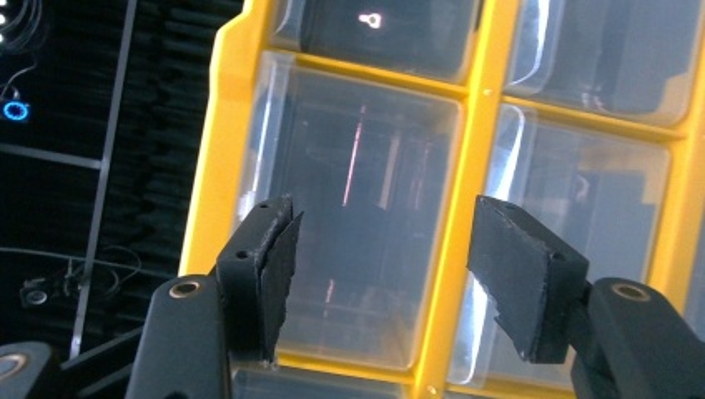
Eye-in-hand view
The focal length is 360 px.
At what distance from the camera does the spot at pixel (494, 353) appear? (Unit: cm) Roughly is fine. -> About 15 centimetres
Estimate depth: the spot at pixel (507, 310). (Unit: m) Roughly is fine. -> About 0.09 metres
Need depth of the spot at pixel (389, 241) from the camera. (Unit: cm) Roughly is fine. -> About 16 centimetres
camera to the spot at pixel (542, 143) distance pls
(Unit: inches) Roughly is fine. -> About 6 inches
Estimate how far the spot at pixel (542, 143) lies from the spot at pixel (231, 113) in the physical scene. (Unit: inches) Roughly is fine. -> About 5 inches
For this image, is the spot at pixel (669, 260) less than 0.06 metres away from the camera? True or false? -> False
